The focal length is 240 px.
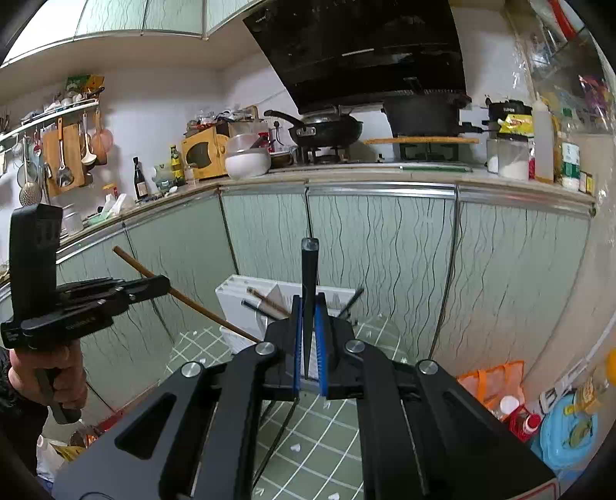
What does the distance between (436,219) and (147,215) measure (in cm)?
93.0

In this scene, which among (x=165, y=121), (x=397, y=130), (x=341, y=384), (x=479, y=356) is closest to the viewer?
(x=341, y=384)

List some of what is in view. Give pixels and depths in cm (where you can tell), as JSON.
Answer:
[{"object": "basket", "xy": [239, 300]}, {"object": "black chopstick", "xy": [308, 277], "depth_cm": 10.1}]

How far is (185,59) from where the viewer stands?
1.05 meters

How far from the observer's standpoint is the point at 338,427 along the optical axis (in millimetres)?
302

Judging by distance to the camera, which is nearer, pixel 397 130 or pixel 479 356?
pixel 479 356

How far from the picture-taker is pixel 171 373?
42.0 centimetres

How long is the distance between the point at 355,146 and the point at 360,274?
730 millimetres

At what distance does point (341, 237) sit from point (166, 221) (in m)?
0.65

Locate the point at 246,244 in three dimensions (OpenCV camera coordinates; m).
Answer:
(-0.257, -0.006, 1.005)

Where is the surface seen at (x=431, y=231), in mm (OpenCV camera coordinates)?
(331, -37, 562)

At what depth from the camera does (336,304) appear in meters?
0.38

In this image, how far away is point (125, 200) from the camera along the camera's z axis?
2.117 ft

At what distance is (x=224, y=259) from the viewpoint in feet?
3.49

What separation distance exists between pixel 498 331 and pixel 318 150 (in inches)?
40.67

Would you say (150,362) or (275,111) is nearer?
(275,111)

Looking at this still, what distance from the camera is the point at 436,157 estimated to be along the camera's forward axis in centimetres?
73.1

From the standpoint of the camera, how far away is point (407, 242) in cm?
61.5
